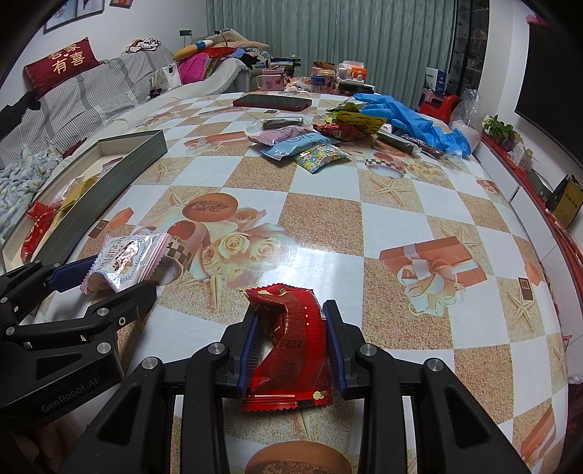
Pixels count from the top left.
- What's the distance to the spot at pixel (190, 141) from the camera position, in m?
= 0.281
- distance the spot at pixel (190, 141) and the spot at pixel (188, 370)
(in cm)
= 32.1
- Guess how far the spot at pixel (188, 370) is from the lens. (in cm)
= 6.3
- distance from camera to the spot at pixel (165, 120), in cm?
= 37.5
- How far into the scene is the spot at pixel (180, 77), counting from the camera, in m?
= 1.239
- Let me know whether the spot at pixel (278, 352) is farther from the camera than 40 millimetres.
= yes
